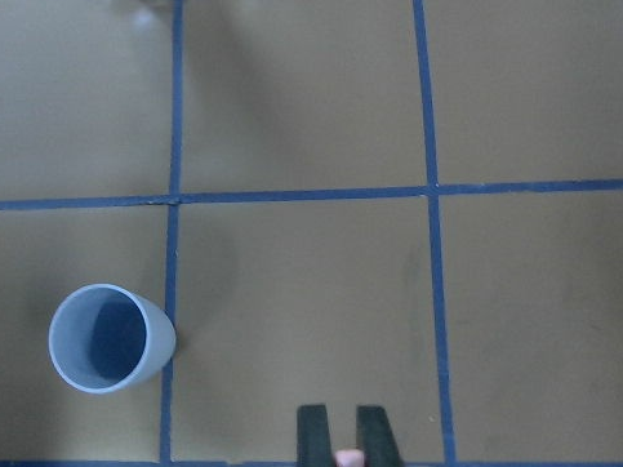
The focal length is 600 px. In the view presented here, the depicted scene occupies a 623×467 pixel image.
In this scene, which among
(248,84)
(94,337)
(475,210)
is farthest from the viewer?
(248,84)

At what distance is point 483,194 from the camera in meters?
0.55

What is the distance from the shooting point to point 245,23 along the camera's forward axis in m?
0.59

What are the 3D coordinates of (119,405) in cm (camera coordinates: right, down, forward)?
(-17.3, 15.5, 53.6)

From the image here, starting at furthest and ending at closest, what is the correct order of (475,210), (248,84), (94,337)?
(248,84) > (475,210) > (94,337)

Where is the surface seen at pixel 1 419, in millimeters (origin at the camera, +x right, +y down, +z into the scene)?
(-283, 170, 541)

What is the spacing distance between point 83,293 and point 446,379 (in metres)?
0.31

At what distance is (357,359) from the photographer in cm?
52.8

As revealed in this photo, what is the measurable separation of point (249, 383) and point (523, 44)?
1.336 feet

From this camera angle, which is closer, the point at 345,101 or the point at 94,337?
the point at 94,337

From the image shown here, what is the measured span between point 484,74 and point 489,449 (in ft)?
1.11

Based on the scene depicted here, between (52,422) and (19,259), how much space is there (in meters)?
0.15

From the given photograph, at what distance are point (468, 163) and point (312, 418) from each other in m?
0.44

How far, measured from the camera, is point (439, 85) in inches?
22.34

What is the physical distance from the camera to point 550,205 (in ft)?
1.77

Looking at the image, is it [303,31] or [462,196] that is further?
[303,31]

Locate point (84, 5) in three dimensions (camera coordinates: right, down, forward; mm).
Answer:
(-235, -236, 610)

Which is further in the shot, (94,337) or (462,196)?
(462,196)

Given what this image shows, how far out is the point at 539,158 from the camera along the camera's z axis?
54.9 cm

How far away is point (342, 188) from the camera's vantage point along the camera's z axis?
1.826 ft

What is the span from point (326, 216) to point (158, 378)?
0.21m

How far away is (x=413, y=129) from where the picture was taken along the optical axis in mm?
561

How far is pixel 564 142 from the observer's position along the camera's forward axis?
1.802ft
